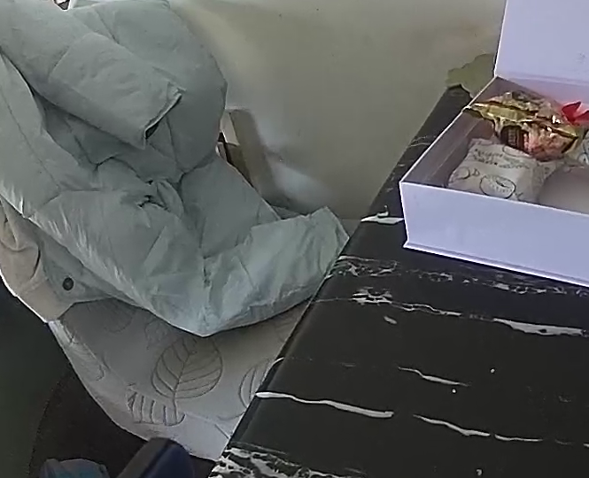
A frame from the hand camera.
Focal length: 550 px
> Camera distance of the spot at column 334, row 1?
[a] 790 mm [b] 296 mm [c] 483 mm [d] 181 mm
[a]
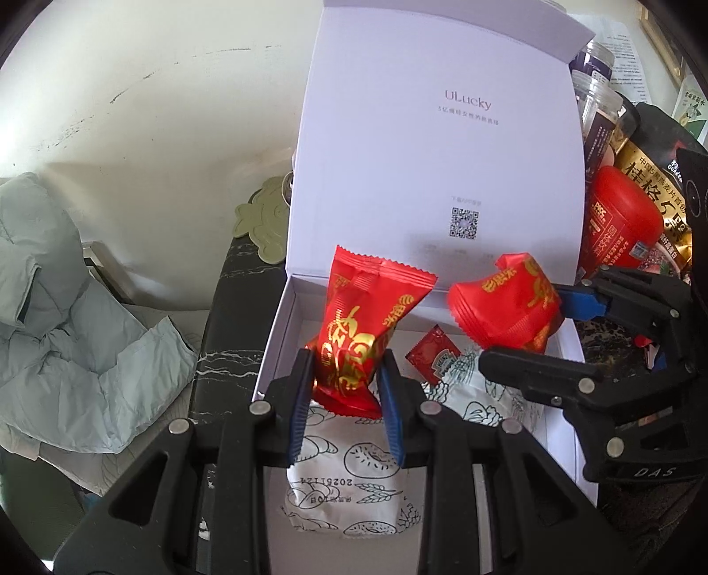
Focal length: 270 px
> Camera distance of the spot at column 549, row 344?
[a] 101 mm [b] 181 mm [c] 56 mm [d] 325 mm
[b]
